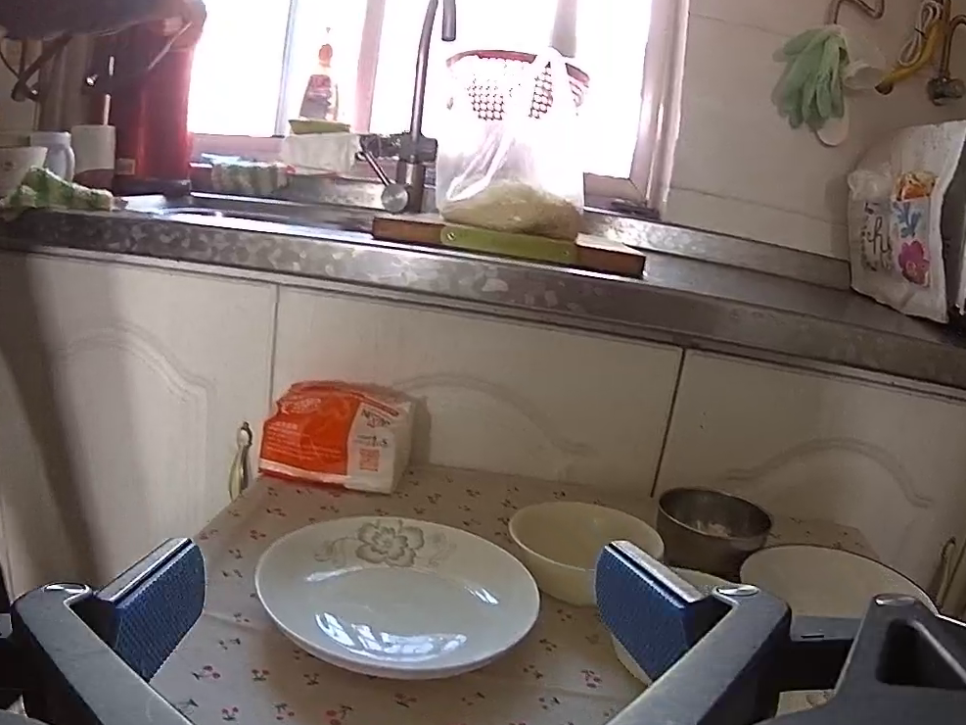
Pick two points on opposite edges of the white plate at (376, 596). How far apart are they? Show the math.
Actual size ≈ 16.5 cm
Edge pixels: (256, 579), (536, 616)
Size in pixels = √((536 − 256)² + (616 − 579)²) = 282 px
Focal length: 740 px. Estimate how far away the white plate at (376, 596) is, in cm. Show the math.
Depth = focal length × actual size ÷ size in pixels = 740 × 16.5 ÷ 282 = 43.3 cm
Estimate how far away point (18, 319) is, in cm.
71.0
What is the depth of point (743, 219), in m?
1.009
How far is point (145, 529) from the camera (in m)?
0.738
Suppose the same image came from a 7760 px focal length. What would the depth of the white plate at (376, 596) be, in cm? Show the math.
Depth = focal length × actual size ÷ size in pixels = 7760 × 16.5 ÷ 282 = 454.0 cm
